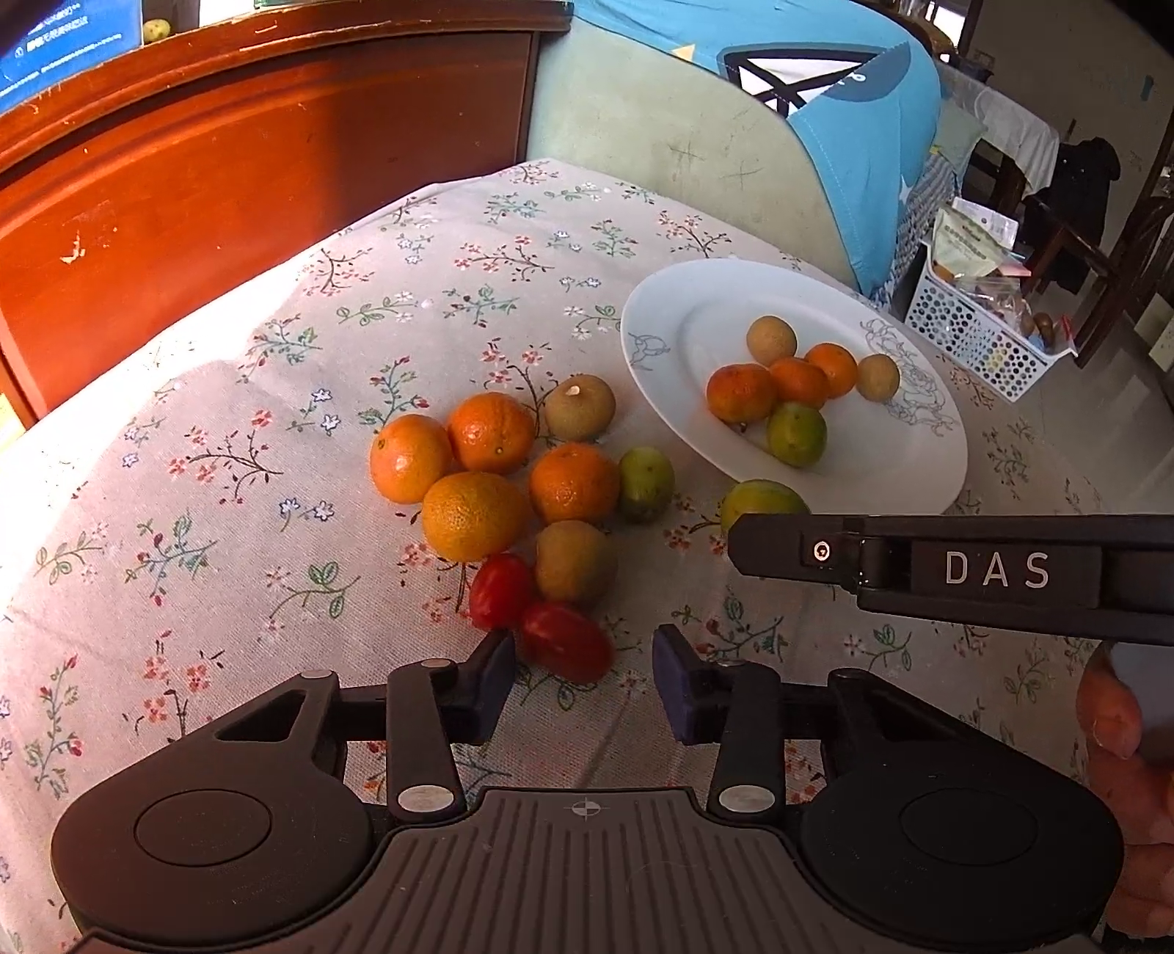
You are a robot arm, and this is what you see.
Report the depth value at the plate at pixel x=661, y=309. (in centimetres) 28.0 cm or so.
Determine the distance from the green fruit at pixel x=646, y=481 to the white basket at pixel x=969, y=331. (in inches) Around 47.1 in, point to point.
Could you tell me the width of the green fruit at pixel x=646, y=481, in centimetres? Close to 2.0 cm.
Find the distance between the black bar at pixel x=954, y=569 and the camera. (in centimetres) About 7.9 cm.
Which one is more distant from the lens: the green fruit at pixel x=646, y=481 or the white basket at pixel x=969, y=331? The white basket is more distant.
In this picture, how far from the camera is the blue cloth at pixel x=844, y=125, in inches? 10.9 in.
